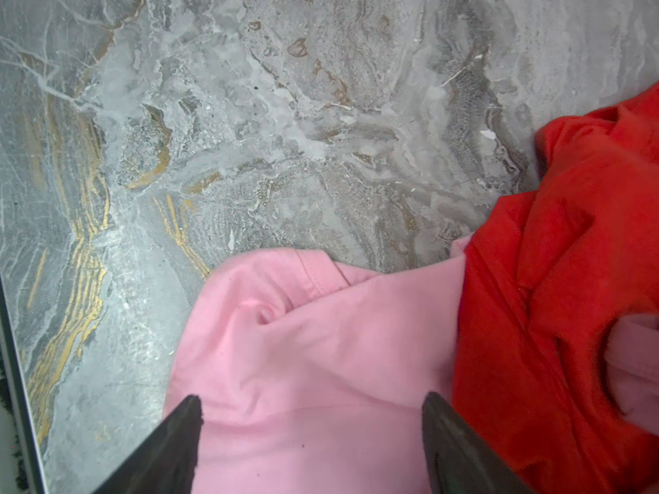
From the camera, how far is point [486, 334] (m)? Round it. about 0.17 meters
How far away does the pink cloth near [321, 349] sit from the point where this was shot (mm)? about 165 millimeters
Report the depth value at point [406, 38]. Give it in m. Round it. about 0.23 meters
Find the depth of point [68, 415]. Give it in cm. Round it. about 15 centimeters
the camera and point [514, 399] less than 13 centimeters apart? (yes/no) no
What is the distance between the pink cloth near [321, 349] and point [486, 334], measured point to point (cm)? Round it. about 10 centimeters
